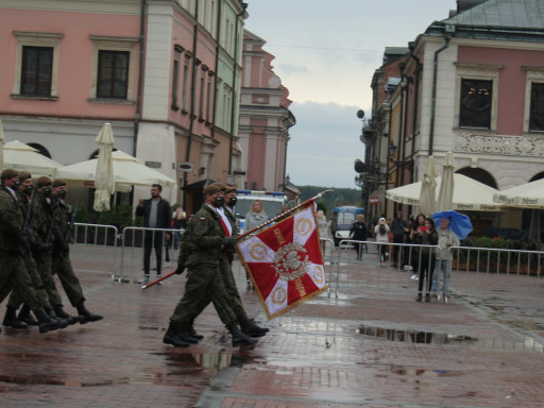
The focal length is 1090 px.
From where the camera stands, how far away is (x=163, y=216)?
23.2 m

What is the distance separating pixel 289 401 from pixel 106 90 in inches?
1253

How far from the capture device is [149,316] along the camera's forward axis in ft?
49.8

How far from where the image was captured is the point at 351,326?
49.6ft

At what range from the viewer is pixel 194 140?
46.8 meters

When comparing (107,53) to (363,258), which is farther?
(107,53)

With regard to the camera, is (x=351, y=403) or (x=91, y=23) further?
(x=91, y=23)

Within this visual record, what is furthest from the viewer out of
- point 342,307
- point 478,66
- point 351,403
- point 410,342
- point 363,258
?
point 478,66

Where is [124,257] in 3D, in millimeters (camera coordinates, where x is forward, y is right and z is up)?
(22380, -3002, -1098)

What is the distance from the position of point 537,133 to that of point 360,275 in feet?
61.9

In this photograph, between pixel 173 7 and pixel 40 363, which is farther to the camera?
pixel 173 7

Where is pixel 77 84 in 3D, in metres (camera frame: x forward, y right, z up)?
(39.75, -7.01, 4.29)

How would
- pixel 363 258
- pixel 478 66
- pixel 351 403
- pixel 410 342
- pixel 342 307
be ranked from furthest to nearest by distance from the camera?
pixel 478 66 → pixel 363 258 → pixel 342 307 → pixel 410 342 → pixel 351 403

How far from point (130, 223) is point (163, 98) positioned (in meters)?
7.90

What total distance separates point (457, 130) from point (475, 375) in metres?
28.0

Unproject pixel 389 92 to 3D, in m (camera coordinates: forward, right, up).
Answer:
(71.32, 7.63, 7.19)

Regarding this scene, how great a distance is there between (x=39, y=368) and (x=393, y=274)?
12.4 metres

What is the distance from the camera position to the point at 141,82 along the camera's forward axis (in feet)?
130

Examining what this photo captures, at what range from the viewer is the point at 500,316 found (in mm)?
17897

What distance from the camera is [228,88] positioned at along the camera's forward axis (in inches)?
2232

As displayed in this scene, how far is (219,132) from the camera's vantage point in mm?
53927

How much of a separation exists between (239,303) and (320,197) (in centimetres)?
155

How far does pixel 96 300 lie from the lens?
1708 cm
